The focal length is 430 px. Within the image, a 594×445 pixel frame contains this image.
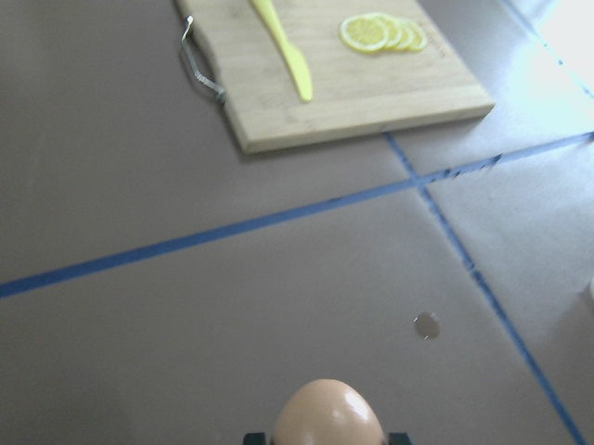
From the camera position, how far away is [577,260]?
39.5 cm

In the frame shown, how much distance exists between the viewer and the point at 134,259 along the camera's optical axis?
298mm

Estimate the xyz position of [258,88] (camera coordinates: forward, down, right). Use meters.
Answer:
(0.380, -0.120, -0.034)

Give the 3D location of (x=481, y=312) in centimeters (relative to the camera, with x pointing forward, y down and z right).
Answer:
(34.4, 7.0, 14.6)

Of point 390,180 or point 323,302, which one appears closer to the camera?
point 323,302

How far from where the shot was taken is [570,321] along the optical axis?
1.183 feet

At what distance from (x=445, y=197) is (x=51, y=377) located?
1.091 feet

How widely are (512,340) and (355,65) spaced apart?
0.286 meters

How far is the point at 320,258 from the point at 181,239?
105 millimetres

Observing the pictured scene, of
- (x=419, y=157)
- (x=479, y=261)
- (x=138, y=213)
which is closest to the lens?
(x=138, y=213)

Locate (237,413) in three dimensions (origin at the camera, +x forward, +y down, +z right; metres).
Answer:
(0.269, 0.118, -0.038)

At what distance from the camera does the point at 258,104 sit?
0.371 meters

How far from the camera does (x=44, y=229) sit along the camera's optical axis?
0.964 ft

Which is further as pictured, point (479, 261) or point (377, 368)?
point (479, 261)

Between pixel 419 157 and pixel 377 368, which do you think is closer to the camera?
pixel 377 368

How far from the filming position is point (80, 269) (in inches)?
11.29

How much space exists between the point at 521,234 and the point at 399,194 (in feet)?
0.393

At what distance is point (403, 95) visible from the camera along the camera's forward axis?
1.386ft

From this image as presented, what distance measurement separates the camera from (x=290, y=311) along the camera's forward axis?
308 mm

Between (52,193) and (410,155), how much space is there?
0.301 meters

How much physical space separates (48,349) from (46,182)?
0.121 meters

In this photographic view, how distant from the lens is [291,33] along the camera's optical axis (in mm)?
426

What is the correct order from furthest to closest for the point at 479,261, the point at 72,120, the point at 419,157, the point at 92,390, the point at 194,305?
the point at 419,157, the point at 479,261, the point at 72,120, the point at 194,305, the point at 92,390
